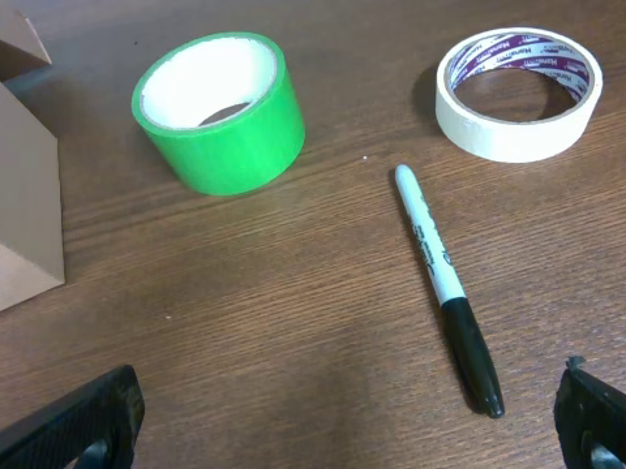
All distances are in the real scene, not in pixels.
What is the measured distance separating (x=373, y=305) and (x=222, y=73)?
0.18m

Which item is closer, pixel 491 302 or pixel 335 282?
pixel 491 302

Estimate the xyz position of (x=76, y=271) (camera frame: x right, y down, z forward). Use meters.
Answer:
(-0.135, 0.021, 0.255)

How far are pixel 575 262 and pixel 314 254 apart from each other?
0.13 m

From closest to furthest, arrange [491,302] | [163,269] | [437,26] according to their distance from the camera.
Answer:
[491,302] < [163,269] < [437,26]

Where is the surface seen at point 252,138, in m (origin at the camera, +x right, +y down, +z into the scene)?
(-0.032, -0.051, 0.231)

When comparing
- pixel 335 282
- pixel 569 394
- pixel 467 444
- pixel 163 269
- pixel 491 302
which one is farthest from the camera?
pixel 163 269

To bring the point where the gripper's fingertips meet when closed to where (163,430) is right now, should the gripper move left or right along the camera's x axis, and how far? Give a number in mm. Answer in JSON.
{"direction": "left", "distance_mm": 74}

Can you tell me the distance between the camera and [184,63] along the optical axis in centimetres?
26.6

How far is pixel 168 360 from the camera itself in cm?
21.2

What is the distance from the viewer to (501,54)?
26.2cm

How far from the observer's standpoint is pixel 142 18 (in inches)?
15.88

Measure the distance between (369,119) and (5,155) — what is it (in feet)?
0.70

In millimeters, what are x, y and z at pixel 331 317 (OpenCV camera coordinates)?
(10, 40, 205)

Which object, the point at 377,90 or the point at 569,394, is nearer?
the point at 569,394

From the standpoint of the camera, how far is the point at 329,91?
0.29 m

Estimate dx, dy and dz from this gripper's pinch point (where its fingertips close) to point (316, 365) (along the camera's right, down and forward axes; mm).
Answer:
(-6, 25, 99)

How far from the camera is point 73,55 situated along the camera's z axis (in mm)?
392

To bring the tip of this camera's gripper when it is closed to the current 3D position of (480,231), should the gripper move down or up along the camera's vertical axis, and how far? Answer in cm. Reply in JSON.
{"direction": "up", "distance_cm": 3.6}

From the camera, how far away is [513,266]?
0.647 ft

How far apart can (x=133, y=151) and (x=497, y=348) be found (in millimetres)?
260

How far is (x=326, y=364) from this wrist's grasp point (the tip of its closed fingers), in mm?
102

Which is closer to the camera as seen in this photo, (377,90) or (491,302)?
(491,302)

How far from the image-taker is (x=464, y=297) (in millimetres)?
186

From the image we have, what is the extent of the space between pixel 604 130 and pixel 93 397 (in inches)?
10.60

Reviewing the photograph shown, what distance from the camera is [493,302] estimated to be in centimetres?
19.0

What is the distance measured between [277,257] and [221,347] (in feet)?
0.17
